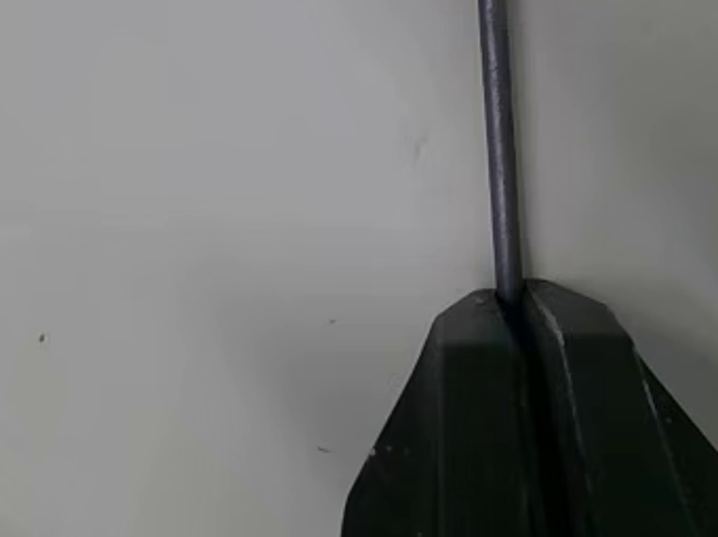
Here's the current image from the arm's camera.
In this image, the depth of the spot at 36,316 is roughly 4 inches.
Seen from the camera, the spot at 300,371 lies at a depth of 4 inches.
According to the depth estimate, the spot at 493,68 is 4 inches from the camera.
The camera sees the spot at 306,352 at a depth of 4 inches.
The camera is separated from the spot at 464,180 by 4 inches.
